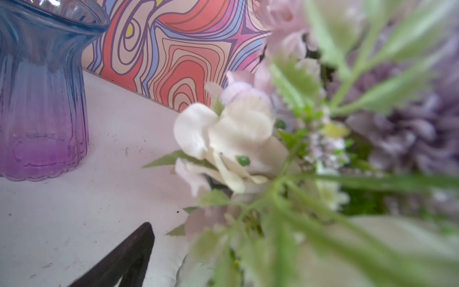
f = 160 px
(1) What planar nudge makes the fingers point straight at the vase @ (48,30)? Round it. Reply in plain English.
Solution: 15 cm to the left and 10 cm up in the tool frame.
(2) How far must I push the gripper forward so the fingertips line up with the vase @ (48,30)? Round it. Reply in plain English.
Solution: Estimated 9 cm.
